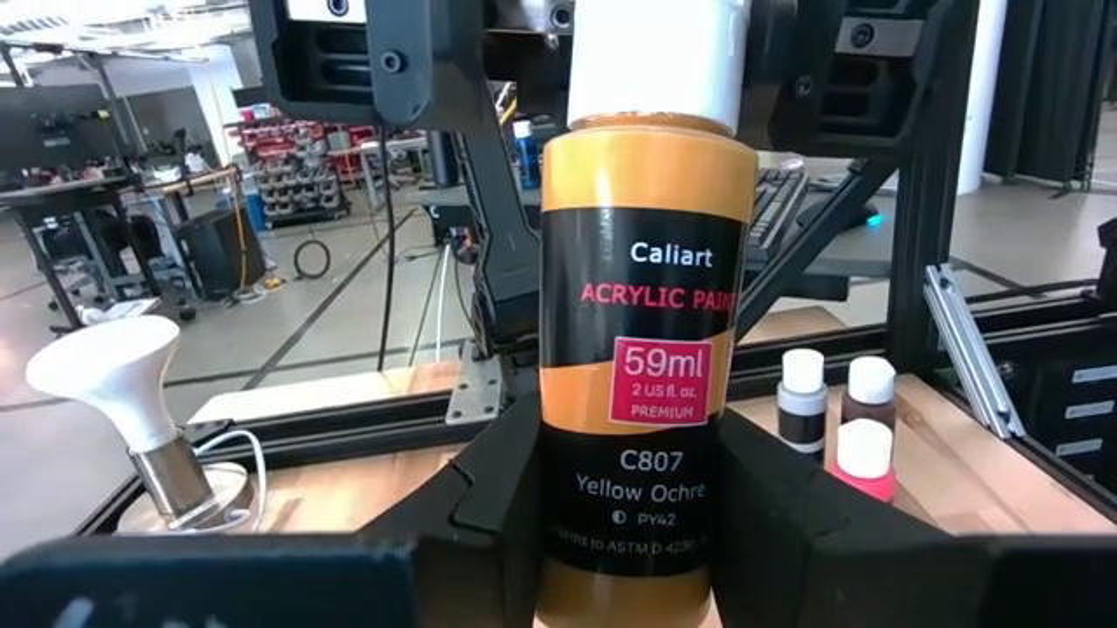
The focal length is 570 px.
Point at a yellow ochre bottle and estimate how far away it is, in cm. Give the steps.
Location: (646, 351)
Endpoints: (541, 312), (733, 315)
Span in pixels = sqrt((733 - 541)**2 + (315 - 312)**2) = 192 px
True span ~ 2.9 cm
Depth = focal length * true span / span in pixels = 570 * 2.9 / 192 = 8.6 cm
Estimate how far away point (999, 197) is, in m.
3.699
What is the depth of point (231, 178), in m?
4.307
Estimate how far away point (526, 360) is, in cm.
51.6
